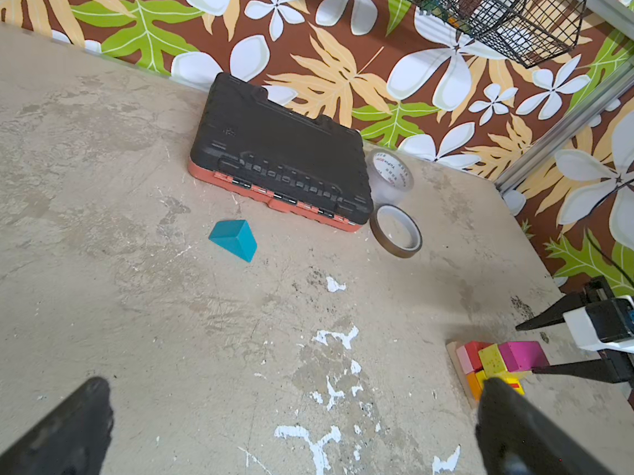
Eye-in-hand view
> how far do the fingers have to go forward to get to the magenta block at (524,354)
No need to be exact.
10 in
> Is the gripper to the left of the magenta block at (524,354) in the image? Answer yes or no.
Yes
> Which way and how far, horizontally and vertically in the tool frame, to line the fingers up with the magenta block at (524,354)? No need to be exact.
11 in right and 10 in down
